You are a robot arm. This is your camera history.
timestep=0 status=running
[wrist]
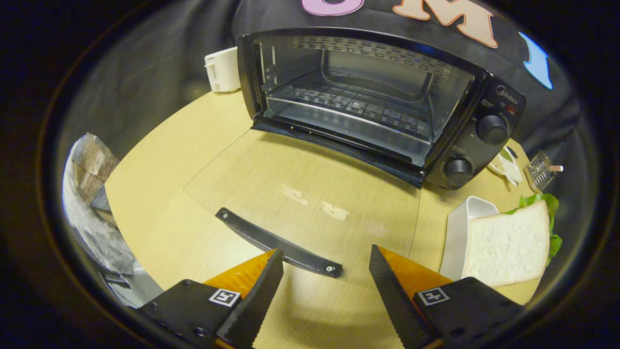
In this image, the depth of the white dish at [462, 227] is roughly 5 in.
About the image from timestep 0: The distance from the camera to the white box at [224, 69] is 15 in.
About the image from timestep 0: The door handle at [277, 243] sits 7 in from the camera.
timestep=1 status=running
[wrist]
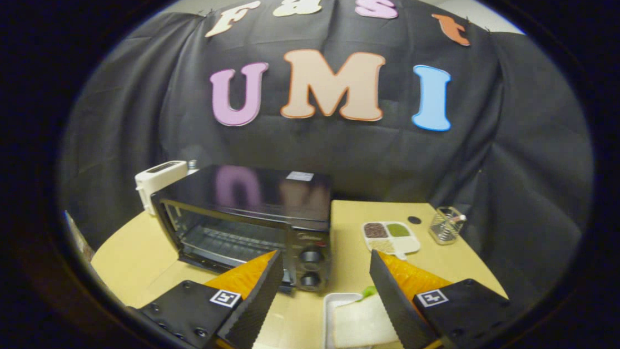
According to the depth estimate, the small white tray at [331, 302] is 9 in from the camera.
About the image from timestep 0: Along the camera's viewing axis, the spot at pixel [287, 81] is 11 in out.
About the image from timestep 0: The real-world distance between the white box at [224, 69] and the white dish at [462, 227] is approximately 24 in.
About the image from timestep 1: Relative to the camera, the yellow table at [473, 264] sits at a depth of 11 in.
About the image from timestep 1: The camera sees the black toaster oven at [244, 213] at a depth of 9 in.
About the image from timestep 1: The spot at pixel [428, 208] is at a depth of 23 in.
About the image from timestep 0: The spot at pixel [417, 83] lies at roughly 12 in from the camera.
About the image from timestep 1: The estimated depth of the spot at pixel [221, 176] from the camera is 14 in.
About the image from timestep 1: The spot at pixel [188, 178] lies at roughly 13 in from the camera.
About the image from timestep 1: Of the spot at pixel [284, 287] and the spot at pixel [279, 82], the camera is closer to the spot at pixel [284, 287].
